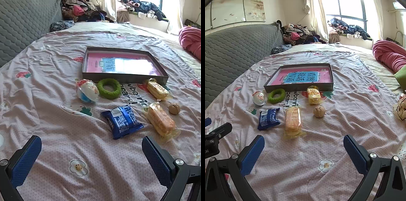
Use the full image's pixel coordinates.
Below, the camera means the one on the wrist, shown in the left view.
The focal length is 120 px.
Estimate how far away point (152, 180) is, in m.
0.154
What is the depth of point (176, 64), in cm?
49.5
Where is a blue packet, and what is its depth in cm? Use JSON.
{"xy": [120, 121], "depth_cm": 23.8}
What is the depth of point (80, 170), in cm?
18.2
